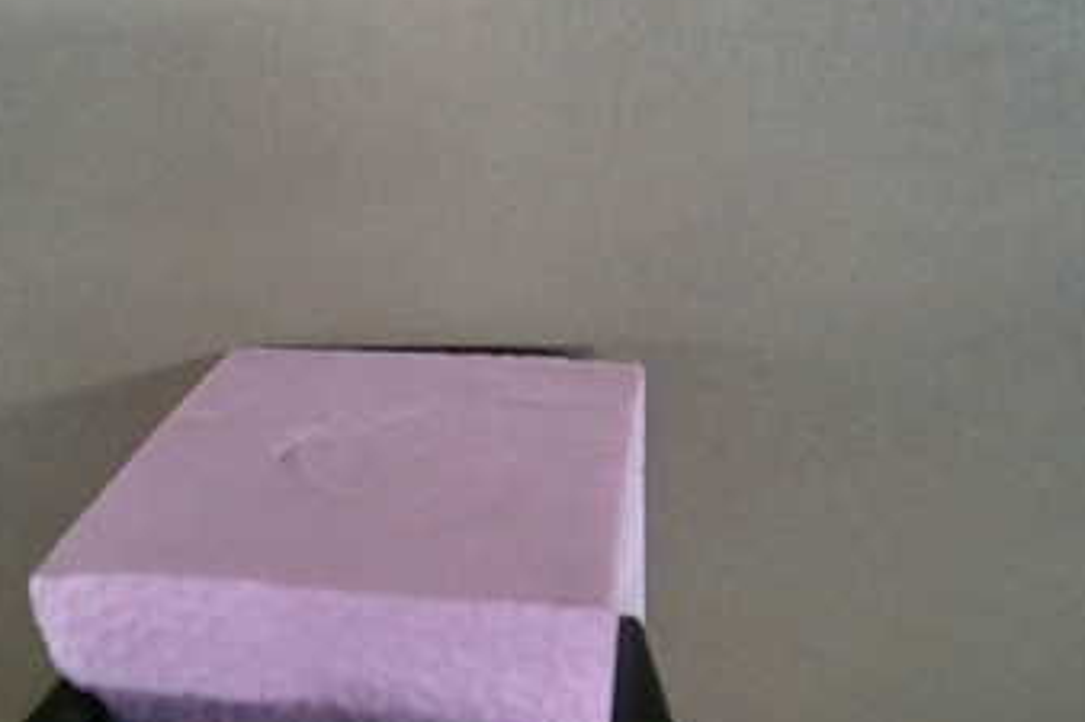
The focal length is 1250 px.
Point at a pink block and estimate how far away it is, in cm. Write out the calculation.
Location: (345, 598)
Edges: (65, 675), (611, 675)
Size in the image = 611 - 65 = 546 px
True size ~ 5.6 cm
Depth = focal length * true size / size in the image = 1250 * 5.6 / 546 = 12.8 cm
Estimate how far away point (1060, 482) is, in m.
0.192
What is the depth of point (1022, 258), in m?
0.182
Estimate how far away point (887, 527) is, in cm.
19.3
